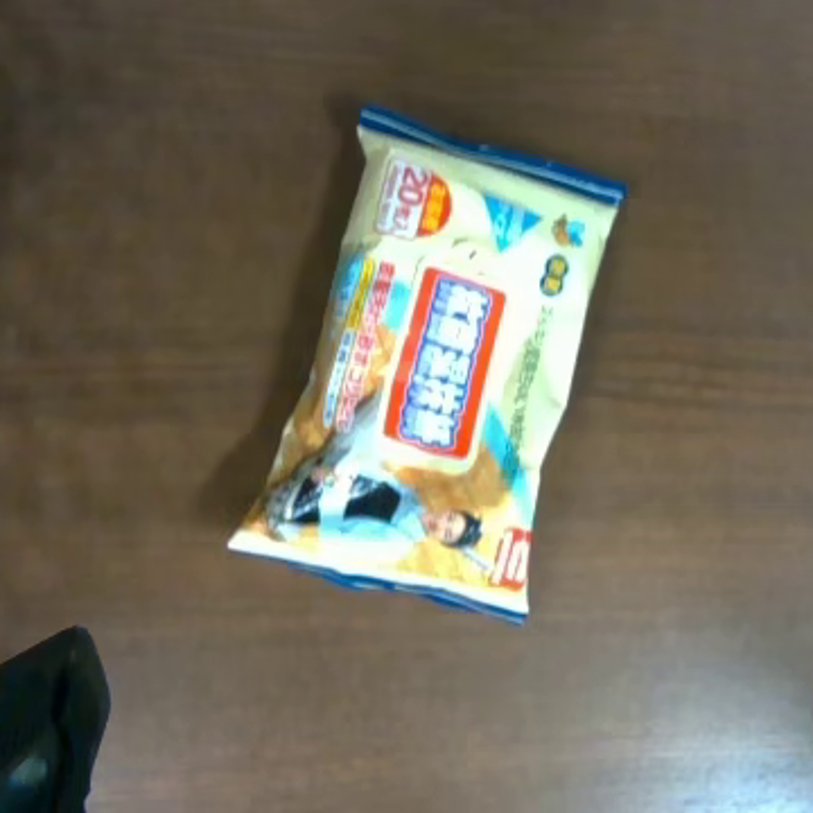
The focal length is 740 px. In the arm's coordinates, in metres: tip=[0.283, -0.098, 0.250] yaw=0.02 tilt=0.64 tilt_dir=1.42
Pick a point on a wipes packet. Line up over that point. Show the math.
Wipes packet: pixel (394, 506)
Going straight down, the gripper lands at: (398, 573)
Gap right in the picture ≈ -0.003 m
Gap up in the picture ≈ 0.029 m
Picture right, in the arm's axes = (cos(yaw), sin(yaw)) = (cos(0.02), sin(0.02)) = (1.000, 0.020)
Picture up, in the arm's axes = (-sin(yaw), cos(yaw)) = (-0.020, 1.000)
Move = gap right × picture right + gap up × picture up = -0.003 × (1.000, 0.020) + 0.029 × (-0.020, 1.000) = (-0.004, 0.029) m
New position = tip + move = (0.283, -0.098) + (-0.004, 0.029) = (0.279, -0.069) m
Distance to move = √((-0.004)² + 0.029²) = 0.029 m
Lined up to begin with (within 0.02 m)? 0.029 ≥ 0.02, so no
